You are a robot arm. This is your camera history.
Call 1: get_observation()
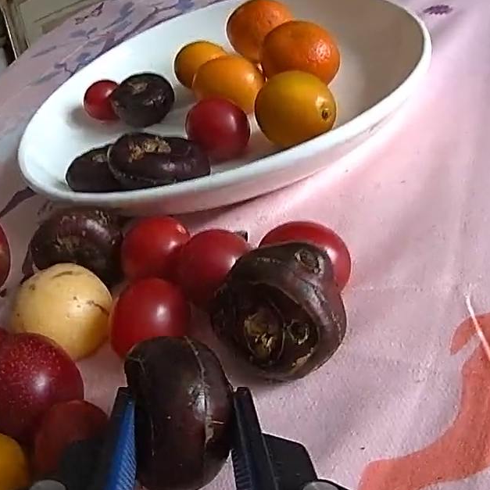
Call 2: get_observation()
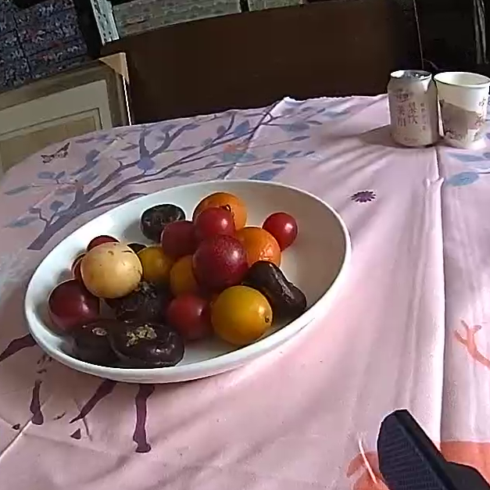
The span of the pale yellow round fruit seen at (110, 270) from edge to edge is 4.5 centimetres.
